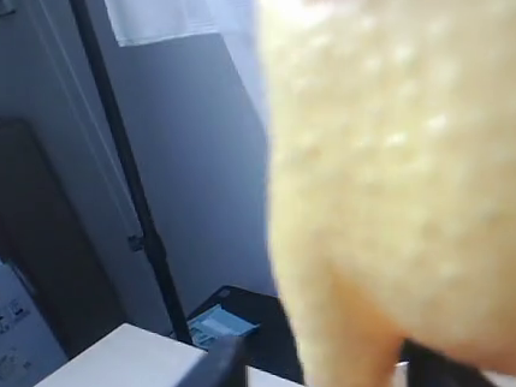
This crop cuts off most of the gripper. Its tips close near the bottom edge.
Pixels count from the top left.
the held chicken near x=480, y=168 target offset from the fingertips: Right: 1.7 cm, up: 5.3 cm and back: 3.1 cm.
